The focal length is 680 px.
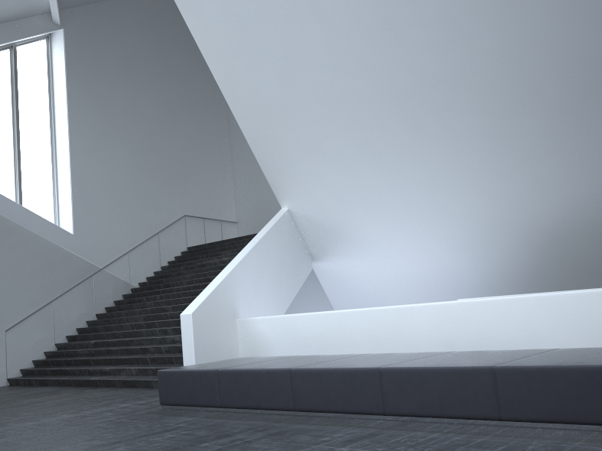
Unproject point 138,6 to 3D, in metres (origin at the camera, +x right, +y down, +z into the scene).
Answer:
(-5.36, -7.24, 22.36)

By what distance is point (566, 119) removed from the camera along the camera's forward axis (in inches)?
402

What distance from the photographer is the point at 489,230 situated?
1346 centimetres

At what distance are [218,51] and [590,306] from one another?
8.40 metres

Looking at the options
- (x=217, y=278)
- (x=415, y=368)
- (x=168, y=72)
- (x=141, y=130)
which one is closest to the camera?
(x=415, y=368)

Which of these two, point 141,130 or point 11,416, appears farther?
point 141,130

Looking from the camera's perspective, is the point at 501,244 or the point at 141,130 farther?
the point at 141,130

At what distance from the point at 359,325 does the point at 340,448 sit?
560 centimetres

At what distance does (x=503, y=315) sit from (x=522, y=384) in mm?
4251

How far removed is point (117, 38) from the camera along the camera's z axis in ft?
69.4

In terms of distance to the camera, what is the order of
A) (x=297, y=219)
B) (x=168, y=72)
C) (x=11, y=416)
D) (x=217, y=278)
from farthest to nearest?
(x=168, y=72) → (x=297, y=219) → (x=217, y=278) → (x=11, y=416)

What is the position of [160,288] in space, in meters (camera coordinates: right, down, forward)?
(-3.99, 1.79, 19.23)

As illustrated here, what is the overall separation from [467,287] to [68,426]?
9.99 m

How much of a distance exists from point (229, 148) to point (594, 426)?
22393 mm

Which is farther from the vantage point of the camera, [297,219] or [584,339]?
[297,219]

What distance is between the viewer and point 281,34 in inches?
474

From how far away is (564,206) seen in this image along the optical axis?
38.6ft

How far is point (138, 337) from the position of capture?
15.6 meters

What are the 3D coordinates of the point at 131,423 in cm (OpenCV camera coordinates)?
(-201, 236, 808)

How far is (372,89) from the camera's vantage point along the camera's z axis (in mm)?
11939

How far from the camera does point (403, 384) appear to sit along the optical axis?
6.16 metres

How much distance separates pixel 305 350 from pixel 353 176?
420cm

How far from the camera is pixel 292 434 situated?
6.48m
